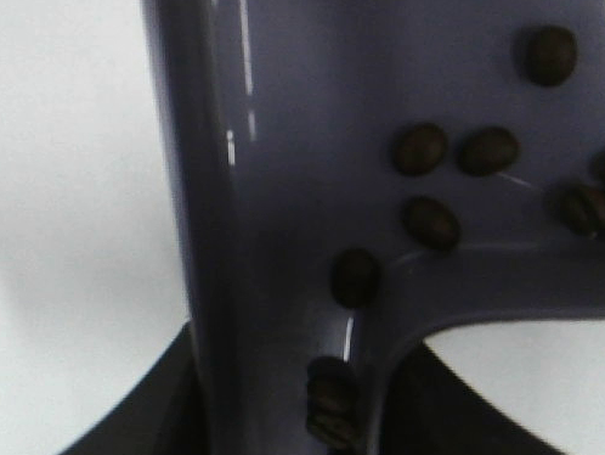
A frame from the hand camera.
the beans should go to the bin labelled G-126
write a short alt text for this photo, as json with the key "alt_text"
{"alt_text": "close-up of small brown beans scattered in a dark container over a pale surface"}

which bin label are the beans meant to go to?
they should go to the bin labelled G-126.

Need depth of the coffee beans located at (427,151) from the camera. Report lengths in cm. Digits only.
11.1

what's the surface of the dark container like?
smooth and plain, with a few shiny highlights

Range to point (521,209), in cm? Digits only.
11.8

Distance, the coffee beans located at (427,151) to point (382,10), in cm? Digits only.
2.7

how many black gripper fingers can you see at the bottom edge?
there are two, one on each side.

